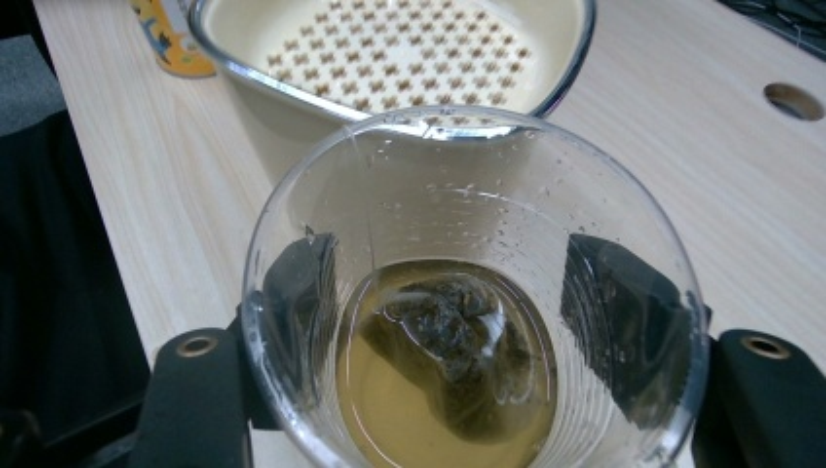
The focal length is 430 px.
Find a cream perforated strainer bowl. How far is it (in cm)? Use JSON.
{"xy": [410, 49], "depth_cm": 19.1}
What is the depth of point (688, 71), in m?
0.378
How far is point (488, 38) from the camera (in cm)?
20.2
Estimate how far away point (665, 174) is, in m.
0.305
